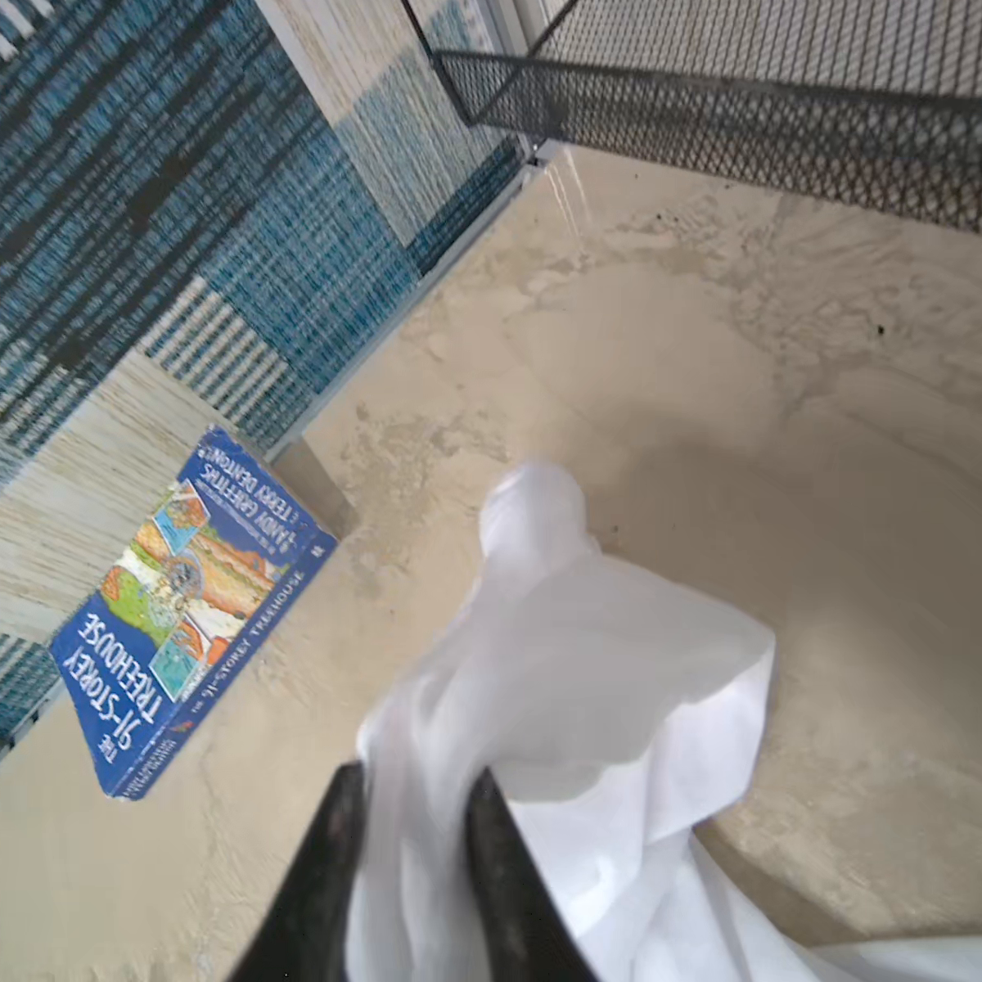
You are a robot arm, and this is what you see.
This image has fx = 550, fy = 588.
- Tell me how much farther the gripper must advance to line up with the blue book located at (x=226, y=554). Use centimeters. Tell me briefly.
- Roughly 24.5 centimetres ahead of the tips.
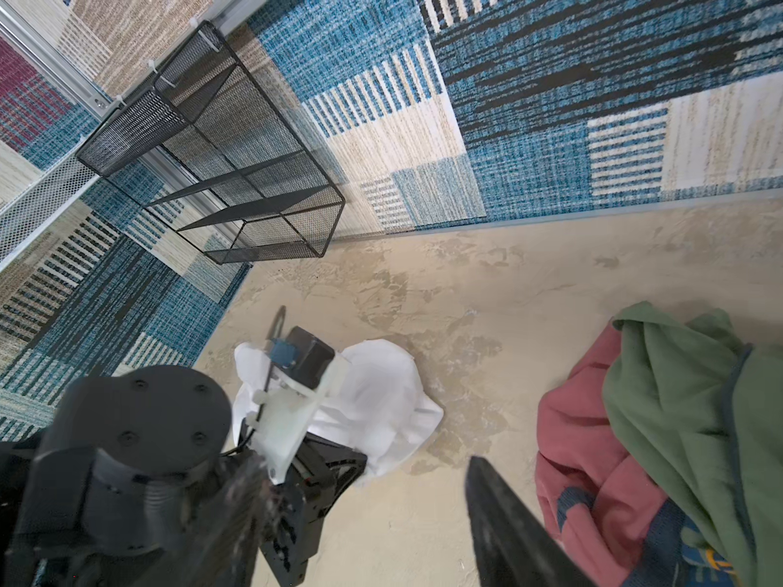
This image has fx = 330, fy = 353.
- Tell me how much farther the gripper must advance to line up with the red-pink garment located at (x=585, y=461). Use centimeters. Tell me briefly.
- Roughly 11.4 centimetres ahead of the tips.
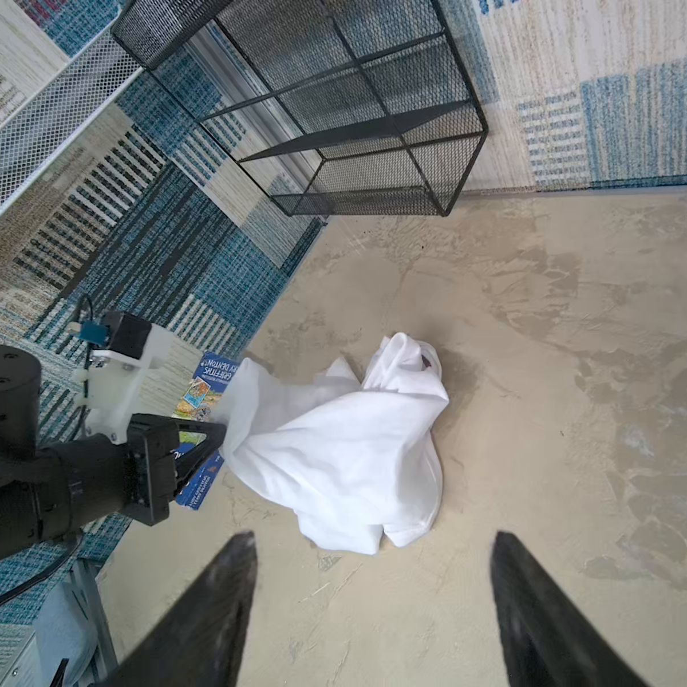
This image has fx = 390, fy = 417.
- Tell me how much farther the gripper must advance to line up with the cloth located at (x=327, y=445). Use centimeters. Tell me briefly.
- Roughly 22.8 centimetres ahead of the tips.
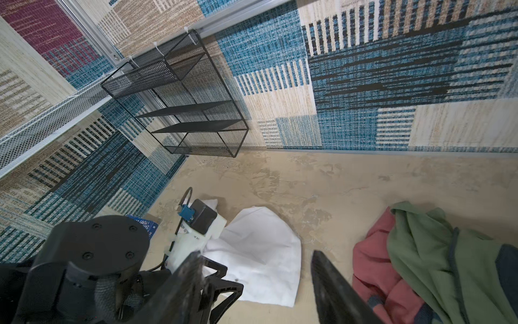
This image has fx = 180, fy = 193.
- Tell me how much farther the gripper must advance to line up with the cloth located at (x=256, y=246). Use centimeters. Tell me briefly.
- Roughly 23.1 centimetres ahead of the tips.
